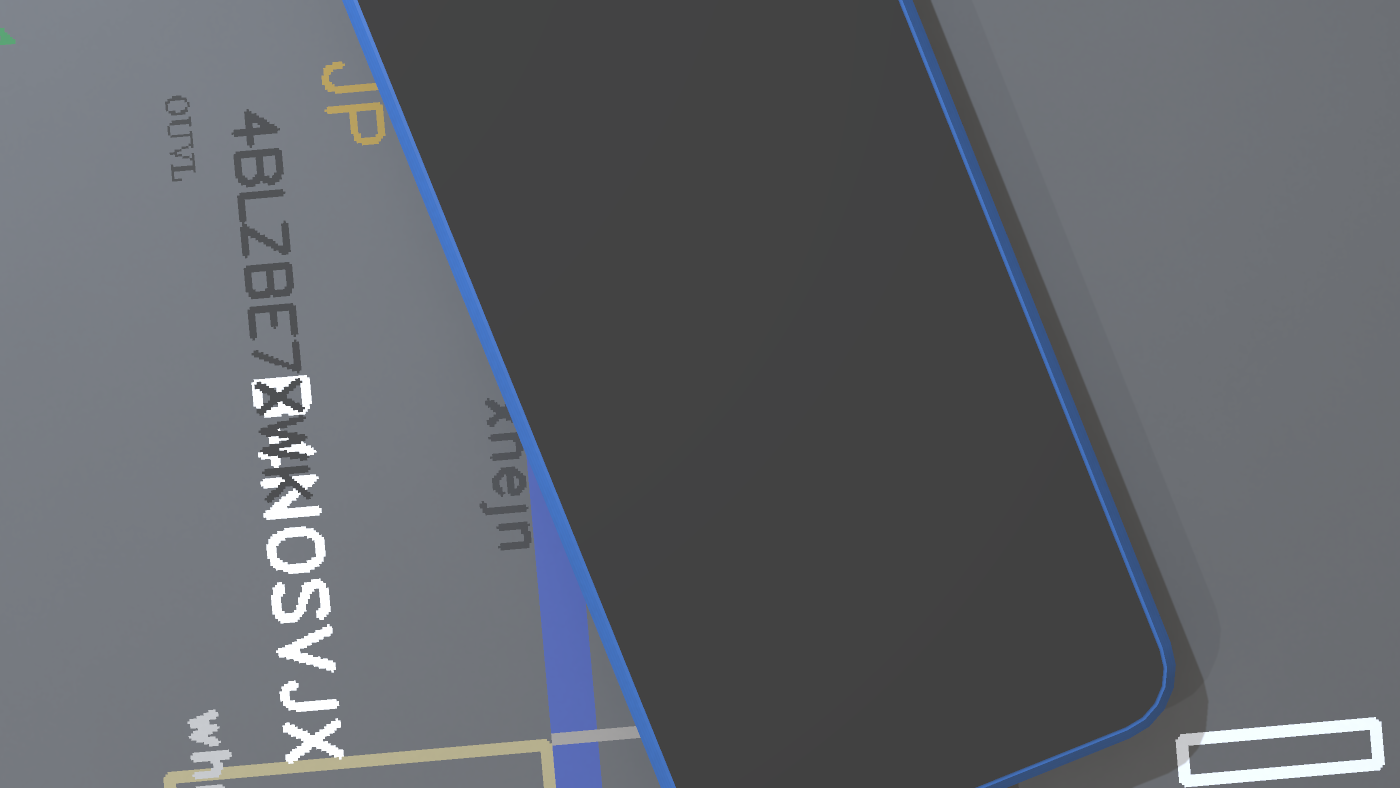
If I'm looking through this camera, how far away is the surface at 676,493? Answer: 22.8 centimetres
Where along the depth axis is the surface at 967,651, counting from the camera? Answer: 22.8 centimetres
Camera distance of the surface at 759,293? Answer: 22.8 centimetres
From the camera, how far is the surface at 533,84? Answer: 22.8 centimetres
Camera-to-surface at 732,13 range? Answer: 22.8 centimetres
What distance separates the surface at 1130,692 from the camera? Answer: 22.8 centimetres
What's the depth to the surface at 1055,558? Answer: 22.8 centimetres
